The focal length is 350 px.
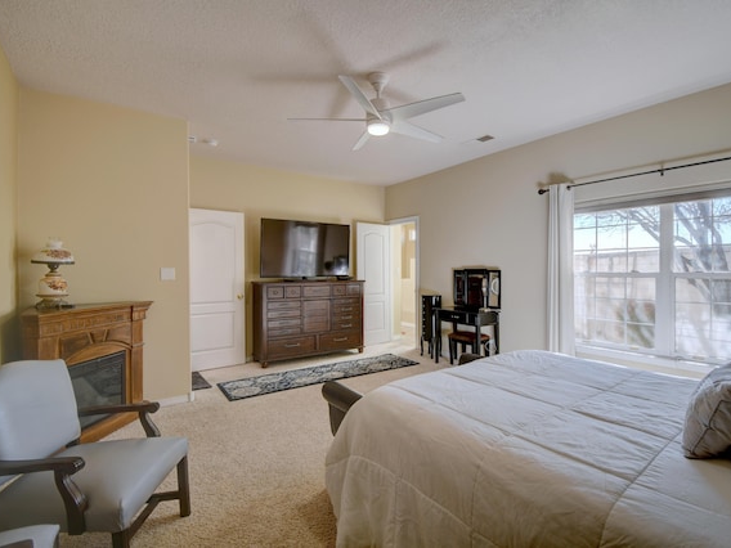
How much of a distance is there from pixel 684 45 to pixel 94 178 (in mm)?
4625

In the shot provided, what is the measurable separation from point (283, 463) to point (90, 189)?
284 centimetres

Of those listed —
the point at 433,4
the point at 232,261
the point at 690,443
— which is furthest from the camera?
the point at 232,261

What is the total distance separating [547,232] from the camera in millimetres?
3853

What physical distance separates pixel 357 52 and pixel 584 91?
1946mm

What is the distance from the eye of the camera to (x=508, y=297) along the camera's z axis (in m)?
4.29

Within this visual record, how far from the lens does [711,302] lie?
286 cm

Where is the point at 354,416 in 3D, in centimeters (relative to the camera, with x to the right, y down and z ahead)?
(-5, 70, 174)

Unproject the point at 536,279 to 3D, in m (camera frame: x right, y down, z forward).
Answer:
(2.00, 0.07, 4.00)

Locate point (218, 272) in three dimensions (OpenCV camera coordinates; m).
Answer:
(-1.99, -0.03, 4.84)

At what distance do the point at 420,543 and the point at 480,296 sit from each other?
142 inches

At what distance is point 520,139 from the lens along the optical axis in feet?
13.0

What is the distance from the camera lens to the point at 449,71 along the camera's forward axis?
102 inches

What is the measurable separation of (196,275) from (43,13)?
9.90 ft

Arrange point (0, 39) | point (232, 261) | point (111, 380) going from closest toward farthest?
point (0, 39) < point (111, 380) < point (232, 261)

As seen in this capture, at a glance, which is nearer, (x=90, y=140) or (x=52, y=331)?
(x=52, y=331)

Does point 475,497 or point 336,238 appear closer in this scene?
point 475,497

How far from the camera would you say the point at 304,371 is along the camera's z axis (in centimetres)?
462

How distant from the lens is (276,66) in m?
2.56

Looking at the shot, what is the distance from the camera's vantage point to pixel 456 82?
2.74m

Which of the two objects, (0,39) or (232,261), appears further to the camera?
(232,261)

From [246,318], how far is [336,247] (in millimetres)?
1736

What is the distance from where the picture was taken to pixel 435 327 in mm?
5058
